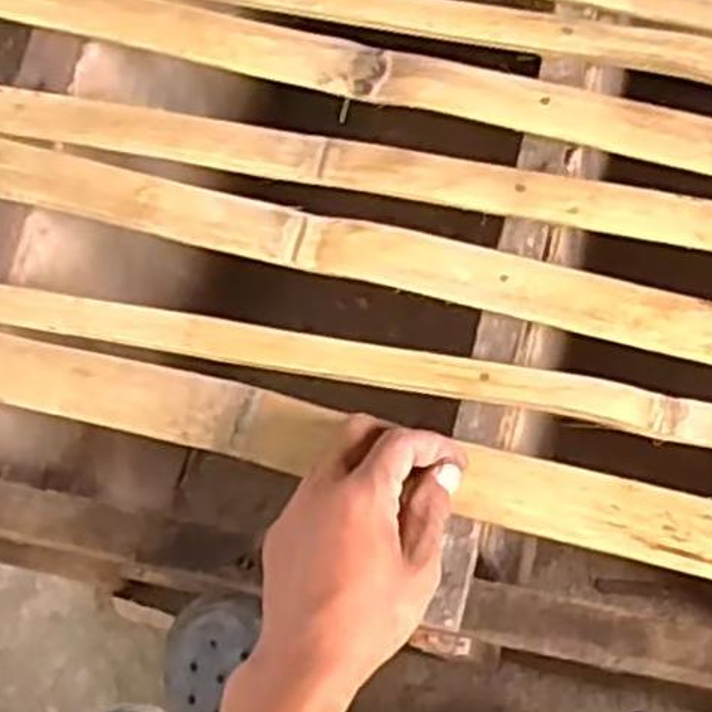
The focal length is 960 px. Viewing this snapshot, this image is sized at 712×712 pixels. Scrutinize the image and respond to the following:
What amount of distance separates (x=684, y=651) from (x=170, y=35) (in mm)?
458

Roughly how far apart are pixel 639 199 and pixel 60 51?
1.174ft

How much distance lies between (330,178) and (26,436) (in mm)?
241

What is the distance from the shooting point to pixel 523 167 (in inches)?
21.86

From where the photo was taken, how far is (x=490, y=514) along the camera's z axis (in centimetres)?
47.5

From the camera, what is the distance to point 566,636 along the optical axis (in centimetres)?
46.0

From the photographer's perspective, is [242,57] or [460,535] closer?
[460,535]

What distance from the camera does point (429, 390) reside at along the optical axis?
1.657 ft

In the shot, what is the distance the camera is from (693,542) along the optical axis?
17.66 inches

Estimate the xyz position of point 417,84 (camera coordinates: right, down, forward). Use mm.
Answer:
(38, -151, 579)

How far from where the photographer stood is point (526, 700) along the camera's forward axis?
70.1 cm

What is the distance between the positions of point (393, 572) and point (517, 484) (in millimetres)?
95

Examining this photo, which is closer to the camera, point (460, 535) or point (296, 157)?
point (460, 535)

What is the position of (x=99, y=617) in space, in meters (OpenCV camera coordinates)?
(-0.205, 0.212, 0.787)

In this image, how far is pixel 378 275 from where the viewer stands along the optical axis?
0.537 m

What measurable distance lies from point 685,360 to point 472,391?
0.371 ft

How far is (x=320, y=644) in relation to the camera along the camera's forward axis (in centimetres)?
39.6

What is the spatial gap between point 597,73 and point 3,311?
1.183 feet

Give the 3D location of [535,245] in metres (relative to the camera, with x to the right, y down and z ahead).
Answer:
(0.100, -0.060, 0.537)

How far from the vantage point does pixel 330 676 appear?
1.282ft
